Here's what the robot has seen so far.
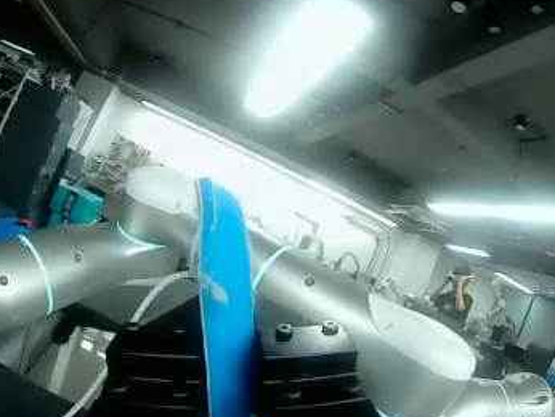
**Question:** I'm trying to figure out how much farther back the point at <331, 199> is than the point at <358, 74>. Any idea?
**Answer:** 2.42 m

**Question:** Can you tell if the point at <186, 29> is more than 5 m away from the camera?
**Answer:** no

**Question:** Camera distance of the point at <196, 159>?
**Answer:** 4.42 m

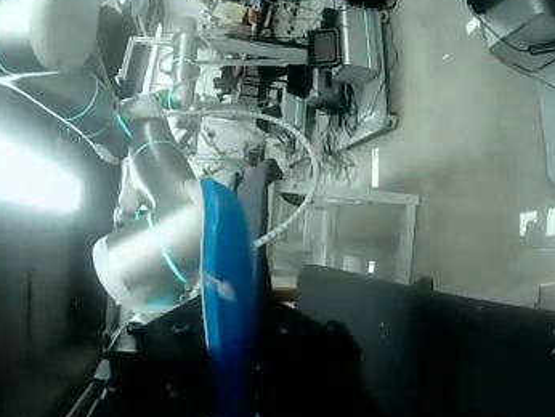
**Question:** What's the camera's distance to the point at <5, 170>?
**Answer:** 1.74 m

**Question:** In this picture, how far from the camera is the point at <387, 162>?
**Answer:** 1.75 m

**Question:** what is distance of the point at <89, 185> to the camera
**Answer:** 3.64 m

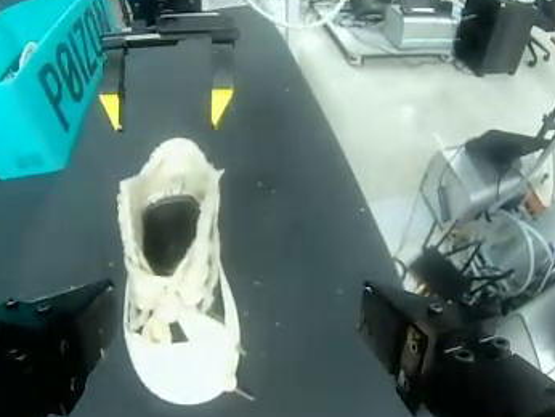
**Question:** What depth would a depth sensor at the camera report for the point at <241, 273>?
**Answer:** 0.34 m

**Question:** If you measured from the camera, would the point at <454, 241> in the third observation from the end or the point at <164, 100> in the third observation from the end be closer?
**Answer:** the point at <164, 100> in the third observation from the end

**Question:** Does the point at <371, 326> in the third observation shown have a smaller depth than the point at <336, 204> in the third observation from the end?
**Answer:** yes

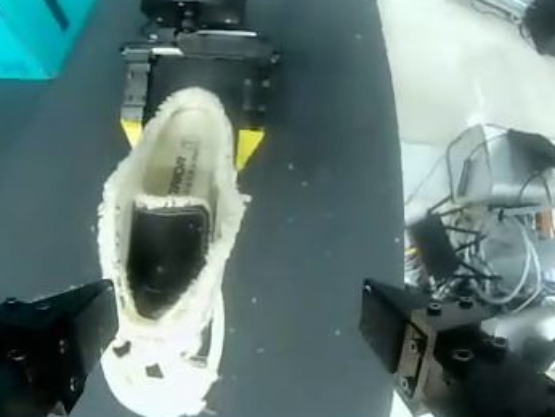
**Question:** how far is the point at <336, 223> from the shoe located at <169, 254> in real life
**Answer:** 0.16 m

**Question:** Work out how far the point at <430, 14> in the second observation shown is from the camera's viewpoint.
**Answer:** 1.29 m

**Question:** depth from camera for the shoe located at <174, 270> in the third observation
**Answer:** 0.25 m

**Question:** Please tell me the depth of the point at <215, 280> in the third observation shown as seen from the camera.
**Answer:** 0.26 m

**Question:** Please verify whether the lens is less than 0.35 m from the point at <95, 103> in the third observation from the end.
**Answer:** no

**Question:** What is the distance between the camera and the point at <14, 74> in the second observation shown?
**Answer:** 0.28 m

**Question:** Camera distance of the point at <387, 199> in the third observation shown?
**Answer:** 1.25 m

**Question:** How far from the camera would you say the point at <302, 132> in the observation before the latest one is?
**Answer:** 0.46 m

